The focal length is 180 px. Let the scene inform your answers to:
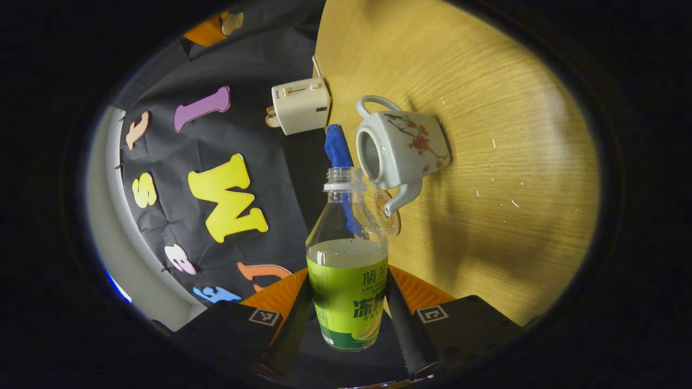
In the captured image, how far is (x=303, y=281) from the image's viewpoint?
0.355 ft

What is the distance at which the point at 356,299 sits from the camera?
9.2cm

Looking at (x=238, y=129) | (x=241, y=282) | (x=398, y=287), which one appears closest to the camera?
(x=398, y=287)

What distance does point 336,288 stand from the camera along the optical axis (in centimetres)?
9.2

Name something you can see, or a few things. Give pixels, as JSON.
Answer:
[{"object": "wooden table", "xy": [486, 162]}, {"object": "uncapped water bottle", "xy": [347, 270]}, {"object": "round coaster", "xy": [392, 220]}, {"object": "white flowered teapot", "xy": [403, 146]}]

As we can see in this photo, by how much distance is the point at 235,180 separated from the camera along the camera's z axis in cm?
52.5

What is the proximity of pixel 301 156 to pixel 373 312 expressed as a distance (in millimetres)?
562

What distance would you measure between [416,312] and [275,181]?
583 mm

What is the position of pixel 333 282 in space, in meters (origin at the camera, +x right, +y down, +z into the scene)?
(-0.008, 0.060, 0.093)

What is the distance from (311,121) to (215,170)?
0.410 meters

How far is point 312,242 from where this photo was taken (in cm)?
10.6

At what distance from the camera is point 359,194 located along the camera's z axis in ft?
0.361

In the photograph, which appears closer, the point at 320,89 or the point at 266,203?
the point at 320,89

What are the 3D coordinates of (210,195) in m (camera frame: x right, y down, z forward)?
(-0.521, -0.007, 0.510)

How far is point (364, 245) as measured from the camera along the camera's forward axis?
0.098m

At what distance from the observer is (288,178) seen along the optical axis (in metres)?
0.564

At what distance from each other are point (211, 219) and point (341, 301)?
687mm

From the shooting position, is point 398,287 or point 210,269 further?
point 210,269
